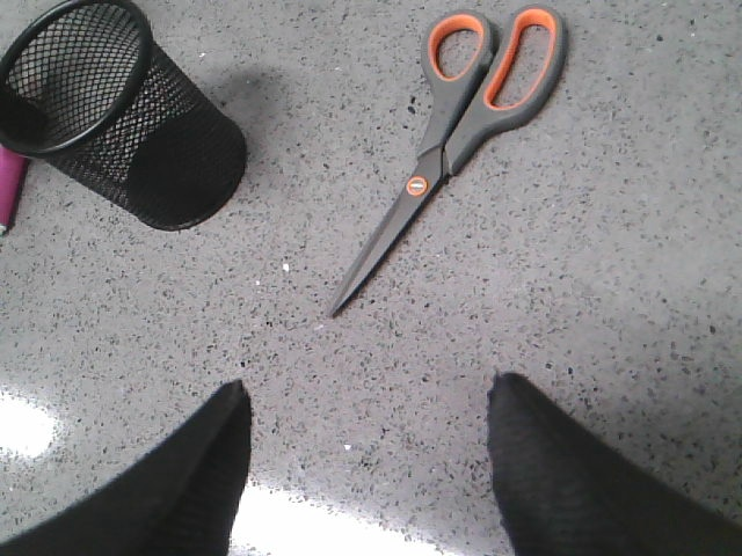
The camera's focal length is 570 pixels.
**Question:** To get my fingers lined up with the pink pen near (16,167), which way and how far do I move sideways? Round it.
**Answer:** left by 24 centimeters

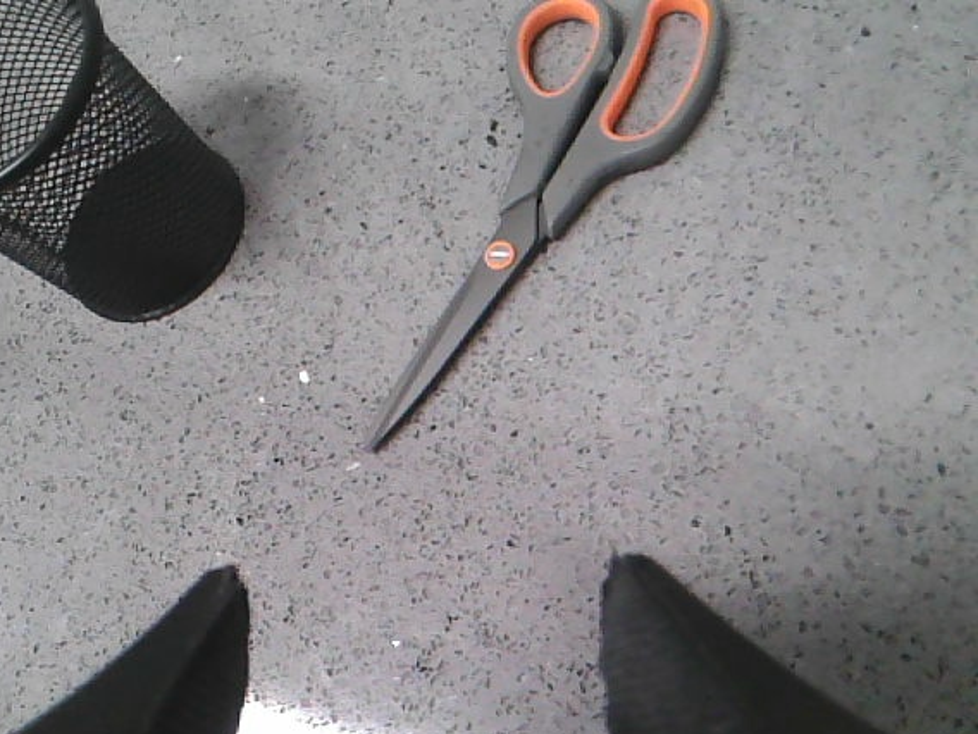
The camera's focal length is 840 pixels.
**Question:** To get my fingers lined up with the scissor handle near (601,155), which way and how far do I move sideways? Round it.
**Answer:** right by 6 centimeters

